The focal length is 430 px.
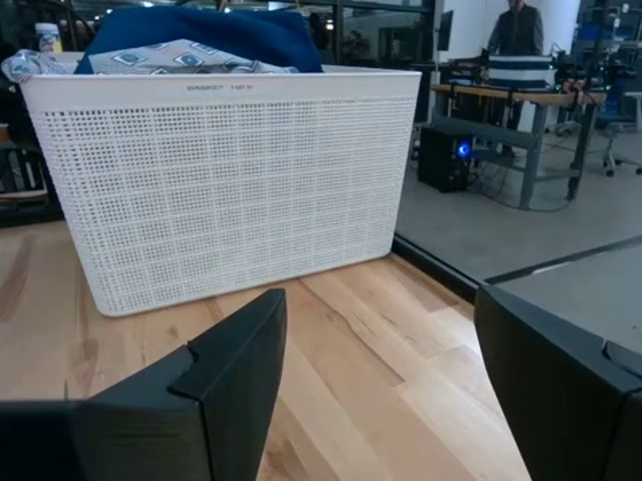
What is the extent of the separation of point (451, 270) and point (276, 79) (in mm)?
273

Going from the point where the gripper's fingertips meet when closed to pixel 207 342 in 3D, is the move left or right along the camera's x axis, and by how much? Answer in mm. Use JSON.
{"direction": "left", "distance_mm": 37}

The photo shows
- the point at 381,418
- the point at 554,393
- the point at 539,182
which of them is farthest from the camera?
the point at 539,182

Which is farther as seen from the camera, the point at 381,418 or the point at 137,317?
the point at 137,317

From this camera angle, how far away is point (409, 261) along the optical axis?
1.741 feet

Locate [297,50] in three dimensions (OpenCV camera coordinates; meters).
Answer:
(-0.023, -0.196, 0.446)

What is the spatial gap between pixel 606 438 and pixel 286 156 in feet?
1.260

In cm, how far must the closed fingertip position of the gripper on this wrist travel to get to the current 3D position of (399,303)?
34.5

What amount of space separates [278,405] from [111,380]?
5.35 inches

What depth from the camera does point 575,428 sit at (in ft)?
0.215

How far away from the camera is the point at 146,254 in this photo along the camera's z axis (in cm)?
40.8

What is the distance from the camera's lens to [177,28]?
41.1 centimetres

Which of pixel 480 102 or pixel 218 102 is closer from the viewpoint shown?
pixel 218 102

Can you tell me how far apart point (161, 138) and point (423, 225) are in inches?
106.22

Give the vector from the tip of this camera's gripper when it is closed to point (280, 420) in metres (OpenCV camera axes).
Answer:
(-0.046, 0.110, 0.203)

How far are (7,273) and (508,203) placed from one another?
3353mm

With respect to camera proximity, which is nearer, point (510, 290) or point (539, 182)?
point (510, 290)

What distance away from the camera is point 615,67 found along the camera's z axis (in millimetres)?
3329

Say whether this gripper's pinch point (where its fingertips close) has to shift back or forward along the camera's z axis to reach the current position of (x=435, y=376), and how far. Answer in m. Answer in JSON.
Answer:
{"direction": "forward", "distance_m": 0.238}

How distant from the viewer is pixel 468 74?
11.364 ft

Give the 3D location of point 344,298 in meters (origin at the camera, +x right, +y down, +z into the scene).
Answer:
(0.025, 0.061, 0.458)

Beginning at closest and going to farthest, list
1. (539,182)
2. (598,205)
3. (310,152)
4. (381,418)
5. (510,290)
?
(381,418) < (310,152) < (510,290) < (598,205) < (539,182)

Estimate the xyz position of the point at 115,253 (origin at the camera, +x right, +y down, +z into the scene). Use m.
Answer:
(-0.181, 0.011, 0.396)

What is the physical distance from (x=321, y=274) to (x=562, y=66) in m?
3.421

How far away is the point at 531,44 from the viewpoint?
3430 mm

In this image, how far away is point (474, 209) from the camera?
10.550ft

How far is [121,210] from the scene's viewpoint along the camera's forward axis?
0.377 meters
